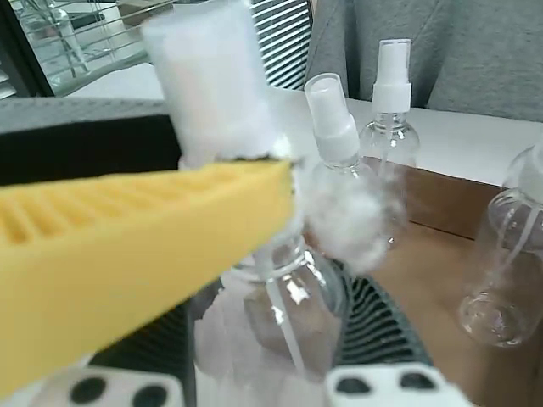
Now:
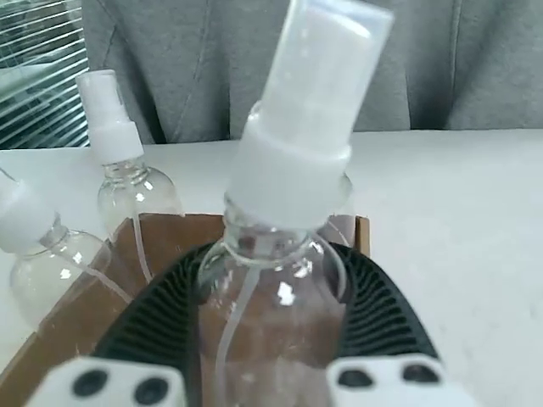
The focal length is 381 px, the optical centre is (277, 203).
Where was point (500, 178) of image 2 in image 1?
out of view
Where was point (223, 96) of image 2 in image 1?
[433, 67]
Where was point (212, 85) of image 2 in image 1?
[427, 55]
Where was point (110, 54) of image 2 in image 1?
[337, 12]
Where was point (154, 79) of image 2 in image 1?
[372, 41]
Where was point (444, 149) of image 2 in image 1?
out of view
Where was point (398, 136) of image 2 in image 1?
out of view
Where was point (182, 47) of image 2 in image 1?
[411, 15]
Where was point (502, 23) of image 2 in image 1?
out of view
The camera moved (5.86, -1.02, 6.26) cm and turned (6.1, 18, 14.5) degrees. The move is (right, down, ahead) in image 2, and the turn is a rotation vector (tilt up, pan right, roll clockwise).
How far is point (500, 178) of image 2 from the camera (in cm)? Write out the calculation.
Same point in image 1: out of view, so can't triangulate
Depth by eye ≈ 36.7 cm
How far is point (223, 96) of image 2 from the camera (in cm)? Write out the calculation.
Same point in image 1: (433, 67)
Lens distortion: small
Corrected for the turn = (433, 67) rotated by (-6.1, -18, -14.5) degrees = (274, 101)
Parallax in x = 274 − 223 = 51 px
Pixels from centre = 274 − 277 = -3 px
Depth = (focal length × move right − pixels from centre × move ahead) ÷ parallax = (381 × 5.86 − (-3) × 6.26) ÷ 51 = (2232.66 − (-18.78)) ÷ 51 = 2251.44 ÷ 51 = 44.1 cm
